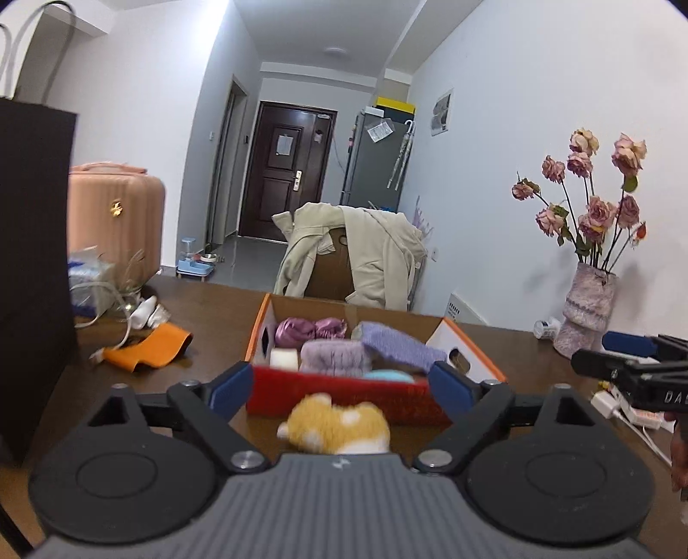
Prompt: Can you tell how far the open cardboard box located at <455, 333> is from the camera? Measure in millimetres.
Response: Estimated at 524 millimetres.

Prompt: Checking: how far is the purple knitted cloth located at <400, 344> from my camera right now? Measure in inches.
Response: The purple knitted cloth located at <400, 344> sits about 17.5 inches away.

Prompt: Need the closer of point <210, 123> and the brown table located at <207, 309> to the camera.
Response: The brown table located at <207, 309>.

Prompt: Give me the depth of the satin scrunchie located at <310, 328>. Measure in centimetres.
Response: 50.2 centimetres, roughly.

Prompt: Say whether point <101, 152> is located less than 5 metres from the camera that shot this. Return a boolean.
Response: true

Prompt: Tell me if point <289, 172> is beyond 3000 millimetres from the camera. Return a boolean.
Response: true

